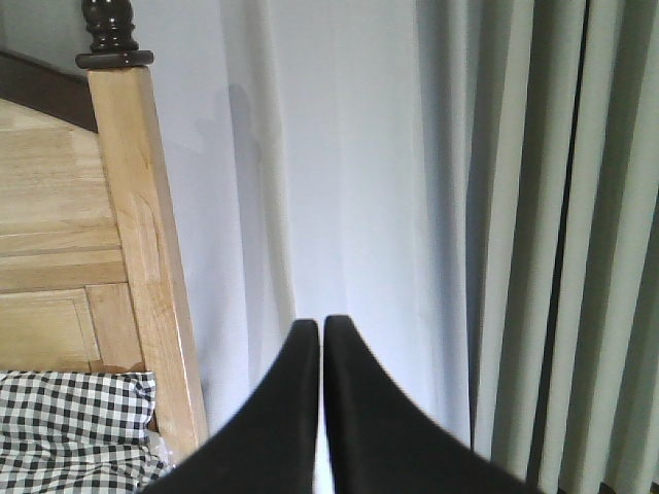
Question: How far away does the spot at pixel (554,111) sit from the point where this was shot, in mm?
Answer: 856

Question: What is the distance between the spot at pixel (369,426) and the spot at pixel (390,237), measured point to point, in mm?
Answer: 761

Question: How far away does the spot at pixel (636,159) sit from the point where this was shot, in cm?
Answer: 88.0

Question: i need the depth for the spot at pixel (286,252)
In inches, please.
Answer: 30.5

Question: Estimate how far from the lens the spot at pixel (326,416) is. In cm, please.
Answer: 11.5

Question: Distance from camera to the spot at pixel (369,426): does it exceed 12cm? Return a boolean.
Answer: false

